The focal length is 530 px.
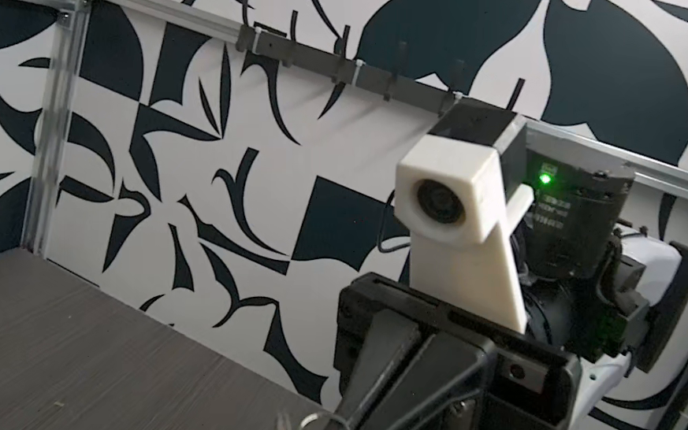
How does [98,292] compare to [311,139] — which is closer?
[311,139]

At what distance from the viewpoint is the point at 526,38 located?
70.8 centimetres

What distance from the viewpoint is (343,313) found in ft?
0.82

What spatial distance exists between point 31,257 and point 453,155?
0.89 m

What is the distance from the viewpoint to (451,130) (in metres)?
0.20

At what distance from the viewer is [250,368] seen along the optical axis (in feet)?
2.91

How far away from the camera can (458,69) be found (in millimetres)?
719

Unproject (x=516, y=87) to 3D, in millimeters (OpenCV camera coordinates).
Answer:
(221, -157, 721)

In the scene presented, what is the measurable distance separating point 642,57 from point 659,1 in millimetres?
61

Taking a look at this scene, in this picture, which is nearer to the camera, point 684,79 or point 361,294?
point 361,294

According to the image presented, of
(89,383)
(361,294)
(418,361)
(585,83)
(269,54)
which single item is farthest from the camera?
(269,54)

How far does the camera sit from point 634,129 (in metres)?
0.70

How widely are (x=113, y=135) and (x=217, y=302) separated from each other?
1.062 ft

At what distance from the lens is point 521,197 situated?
21.3 centimetres

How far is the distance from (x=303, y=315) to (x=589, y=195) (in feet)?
2.07

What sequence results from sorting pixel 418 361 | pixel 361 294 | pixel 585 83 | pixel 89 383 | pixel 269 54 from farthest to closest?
1. pixel 269 54
2. pixel 585 83
3. pixel 89 383
4. pixel 361 294
5. pixel 418 361

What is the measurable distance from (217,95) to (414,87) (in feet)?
1.01

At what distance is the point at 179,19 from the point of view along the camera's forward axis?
78.1 cm

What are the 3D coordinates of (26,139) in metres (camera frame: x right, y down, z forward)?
(-0.545, -0.122, 0.841)

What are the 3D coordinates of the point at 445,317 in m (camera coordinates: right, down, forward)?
(0.041, 0.040, 0.231)

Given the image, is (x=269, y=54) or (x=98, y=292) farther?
(x=98, y=292)

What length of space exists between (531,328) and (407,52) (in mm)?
543

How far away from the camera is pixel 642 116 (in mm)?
699
